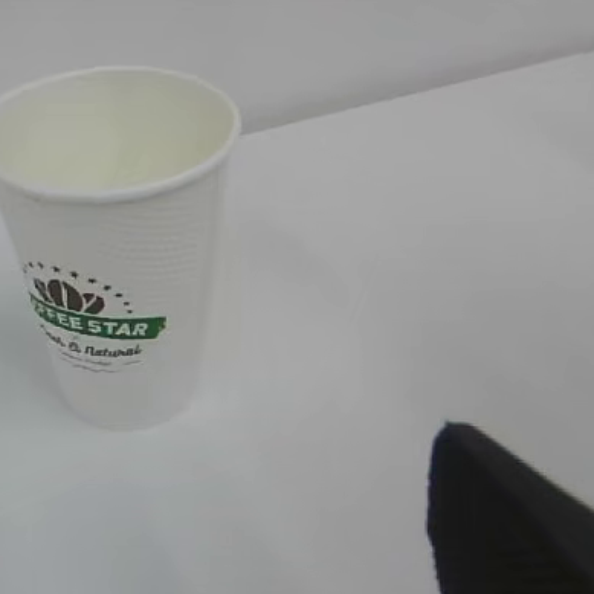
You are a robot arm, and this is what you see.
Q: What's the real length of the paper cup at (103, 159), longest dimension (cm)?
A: Around 12.5 cm, longest side.
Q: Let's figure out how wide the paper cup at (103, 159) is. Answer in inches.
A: That'd be about 2.7 in.
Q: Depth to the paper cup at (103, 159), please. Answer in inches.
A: About 11.6 in from the camera.
